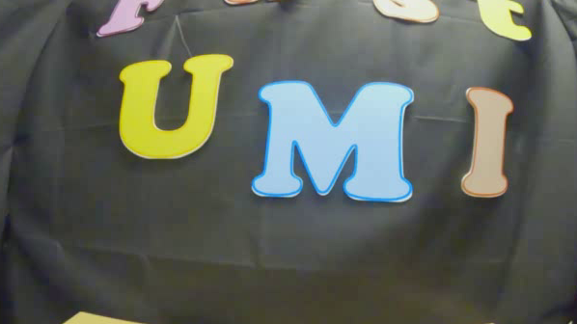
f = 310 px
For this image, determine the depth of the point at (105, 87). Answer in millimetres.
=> 799
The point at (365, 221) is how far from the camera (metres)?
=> 0.688
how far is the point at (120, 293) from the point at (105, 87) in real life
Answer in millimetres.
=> 675
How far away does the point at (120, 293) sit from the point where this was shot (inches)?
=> 27.0
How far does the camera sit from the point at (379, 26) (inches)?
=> 30.7
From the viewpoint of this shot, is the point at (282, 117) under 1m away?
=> yes
